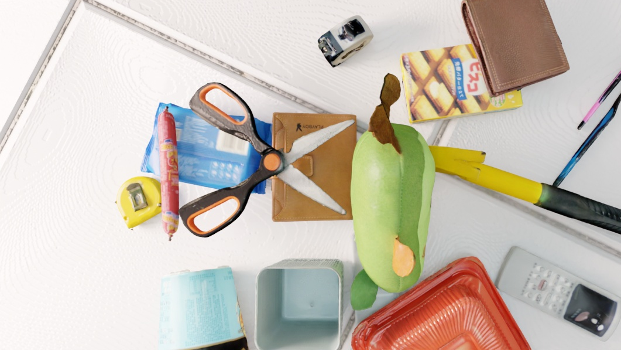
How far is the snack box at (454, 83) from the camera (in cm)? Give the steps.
Edge pixels: (407, 107), (520, 90)
Physical span ≈ 14.2 cm
Span in the image = √((520 − 407)² + (107 − 90)²) = 114 px
Focal length ≈ 540 px
Depth = focal length × physical span ÷ span in the image = 540 × 14.2 ÷ 114 = 67.3 cm
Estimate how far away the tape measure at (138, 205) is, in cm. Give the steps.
Edge pixels: (132, 177), (132, 228)
Physical span ≈ 6.3 cm
Span in the image = 228 − 177 = 51 px
Depth = focal length × physical span ÷ span in the image = 540 × 6.3 ÷ 51 = 66.7 cm
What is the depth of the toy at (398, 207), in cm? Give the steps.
Edge pixels: (389, 73), (371, 307)
Physical span ≈ 24.9 cm
Span in the image = √((389 − 371)² + (307 − 73)²) = 235 px
Depth = focal length × physical span ÷ span in the image = 540 × 24.9 ÷ 235 = 57.2 cm
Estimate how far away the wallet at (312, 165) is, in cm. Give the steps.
Edge pixels: (313, 113), (313, 220)
Physical span ≈ 13.0 cm
Span in the image = 220 − 113 = 107 px
Depth = focal length × physical span ÷ span in the image = 540 × 13.0 ÷ 107 = 65.6 cm
